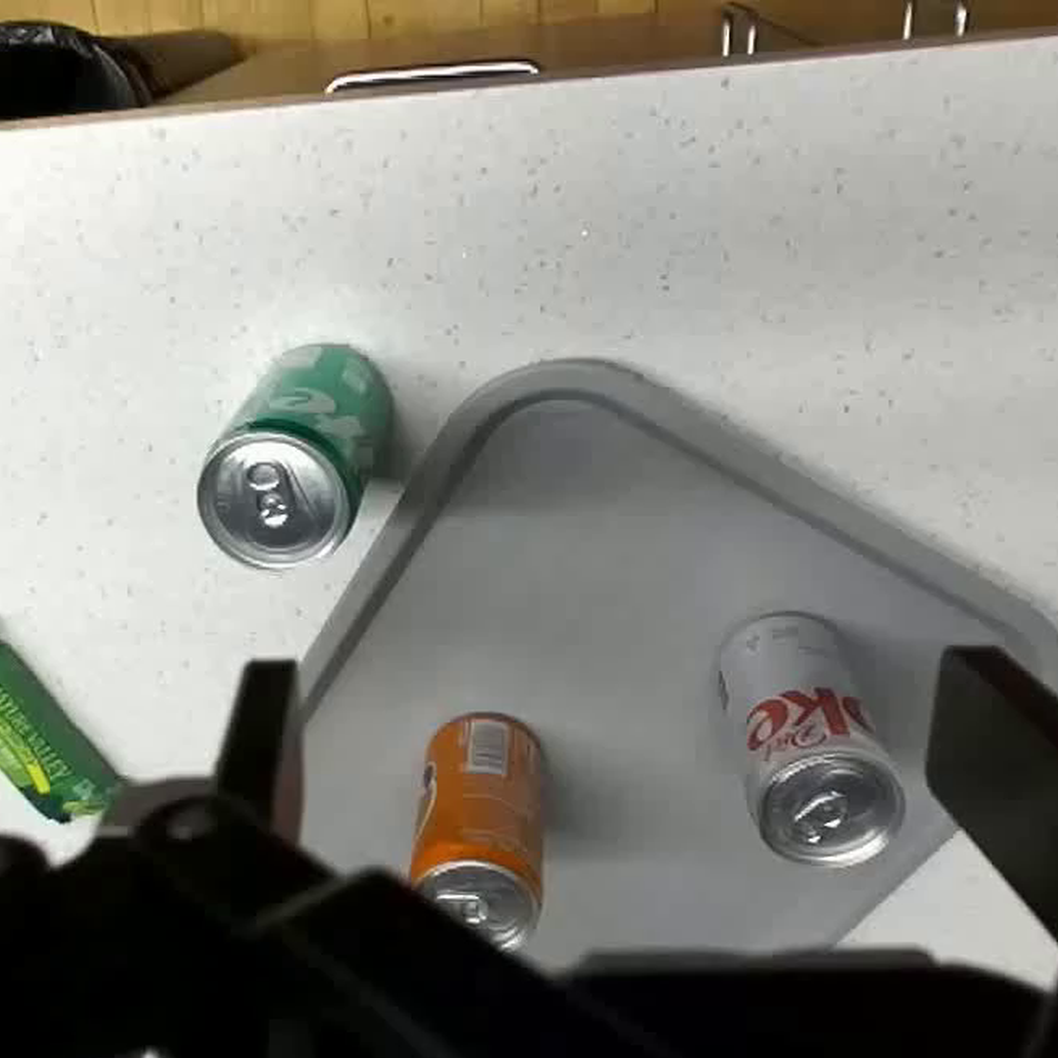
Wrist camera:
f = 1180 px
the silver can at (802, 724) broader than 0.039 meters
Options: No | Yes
Yes
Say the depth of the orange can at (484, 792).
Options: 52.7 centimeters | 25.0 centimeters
52.7 centimeters
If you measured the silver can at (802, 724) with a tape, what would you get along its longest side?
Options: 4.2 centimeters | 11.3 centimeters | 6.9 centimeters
11.3 centimeters
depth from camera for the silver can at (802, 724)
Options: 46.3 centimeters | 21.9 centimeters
46.3 centimeters
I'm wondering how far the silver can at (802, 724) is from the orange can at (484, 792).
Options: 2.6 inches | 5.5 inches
5.5 inches
